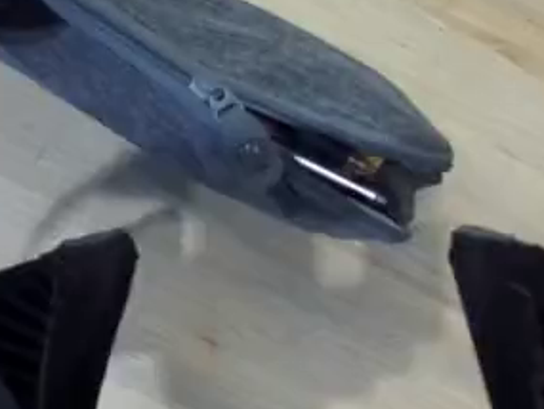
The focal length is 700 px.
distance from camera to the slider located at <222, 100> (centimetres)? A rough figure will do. 27 cm
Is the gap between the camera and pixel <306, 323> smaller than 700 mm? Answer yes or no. yes
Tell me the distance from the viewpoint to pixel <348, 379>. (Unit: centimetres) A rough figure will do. 38 cm
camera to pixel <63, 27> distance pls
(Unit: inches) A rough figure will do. 11 in
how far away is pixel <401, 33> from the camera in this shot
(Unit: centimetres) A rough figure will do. 37 cm
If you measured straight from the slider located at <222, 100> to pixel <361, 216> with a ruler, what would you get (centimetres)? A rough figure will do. 9 cm
